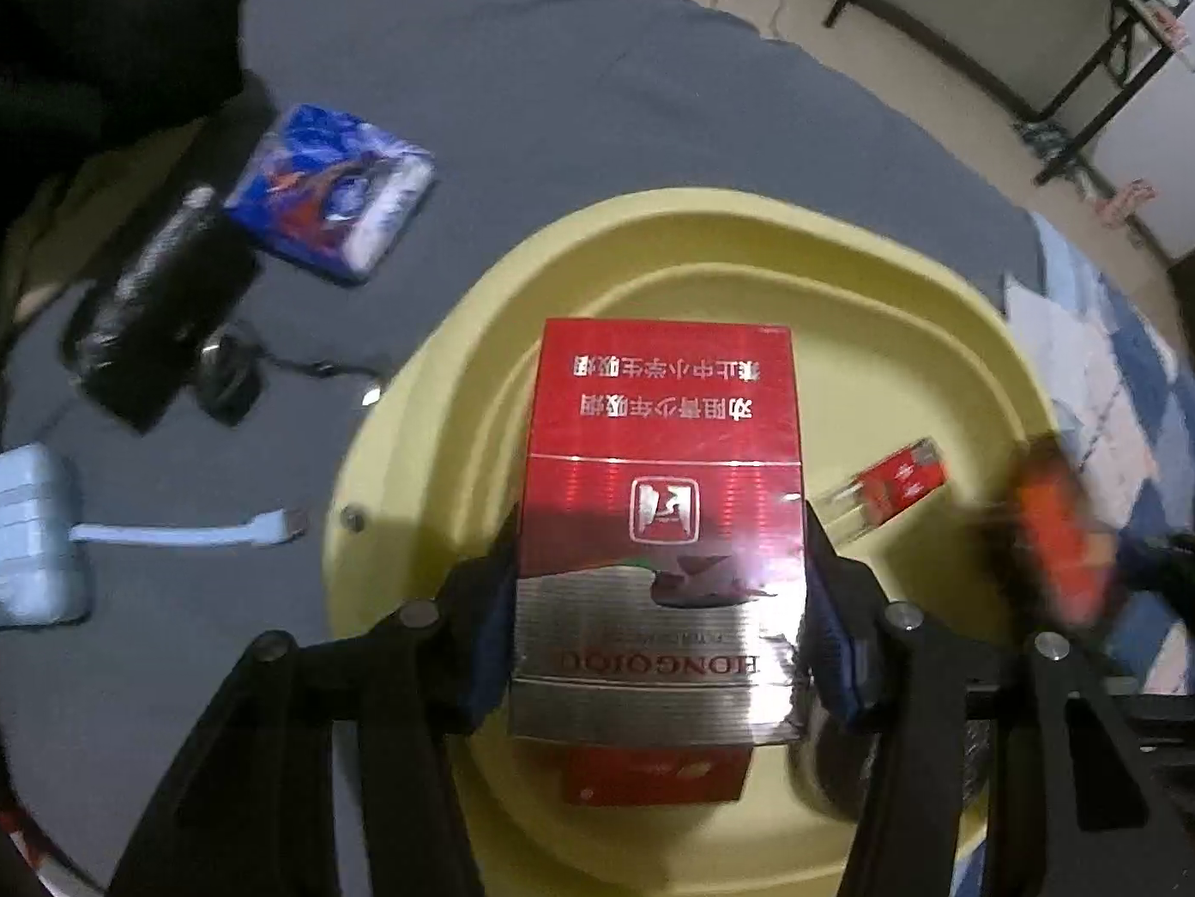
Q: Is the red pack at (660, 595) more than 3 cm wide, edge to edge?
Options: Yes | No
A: Yes
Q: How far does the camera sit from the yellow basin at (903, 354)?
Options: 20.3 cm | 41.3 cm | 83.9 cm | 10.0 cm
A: 20.3 cm
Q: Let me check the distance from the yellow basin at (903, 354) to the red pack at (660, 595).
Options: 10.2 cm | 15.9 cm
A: 15.9 cm
